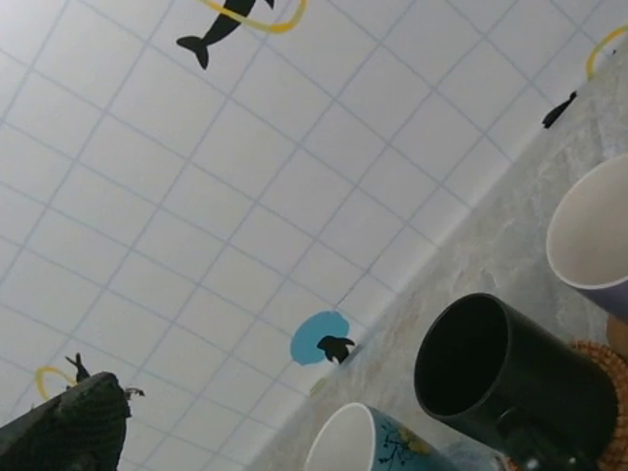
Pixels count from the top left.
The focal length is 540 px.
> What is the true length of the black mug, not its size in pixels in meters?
0.122m.
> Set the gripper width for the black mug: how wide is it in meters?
0.073m.
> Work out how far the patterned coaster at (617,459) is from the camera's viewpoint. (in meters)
0.306m.
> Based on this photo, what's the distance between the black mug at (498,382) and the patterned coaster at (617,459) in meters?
0.097m.
